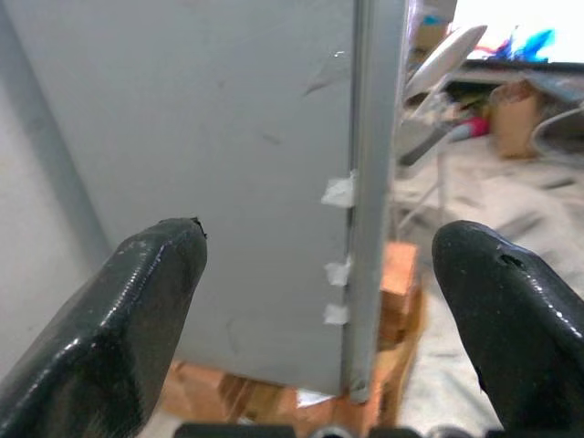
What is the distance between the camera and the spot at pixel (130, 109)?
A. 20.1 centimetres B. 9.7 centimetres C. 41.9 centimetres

C. 41.9 centimetres

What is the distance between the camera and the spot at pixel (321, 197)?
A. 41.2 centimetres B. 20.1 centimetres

A. 41.2 centimetres

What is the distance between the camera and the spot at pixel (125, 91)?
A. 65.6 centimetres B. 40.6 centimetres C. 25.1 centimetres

B. 40.6 centimetres

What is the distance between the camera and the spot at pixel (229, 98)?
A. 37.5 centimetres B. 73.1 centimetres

A. 37.5 centimetres

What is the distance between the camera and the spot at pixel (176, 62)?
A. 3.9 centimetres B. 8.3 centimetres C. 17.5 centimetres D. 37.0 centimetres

D. 37.0 centimetres

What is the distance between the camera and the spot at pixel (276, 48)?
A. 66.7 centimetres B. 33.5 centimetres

B. 33.5 centimetres

